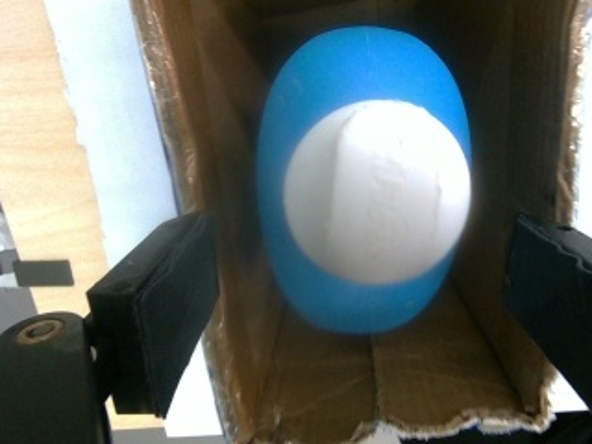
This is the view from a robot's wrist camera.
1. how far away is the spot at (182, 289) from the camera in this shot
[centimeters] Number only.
7.8
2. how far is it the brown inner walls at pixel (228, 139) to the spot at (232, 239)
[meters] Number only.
0.034
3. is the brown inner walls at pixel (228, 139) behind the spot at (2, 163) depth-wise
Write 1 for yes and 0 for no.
0
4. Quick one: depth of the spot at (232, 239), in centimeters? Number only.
13.0
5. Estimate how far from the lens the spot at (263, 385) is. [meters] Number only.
0.145
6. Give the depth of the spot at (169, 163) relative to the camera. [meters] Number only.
0.103
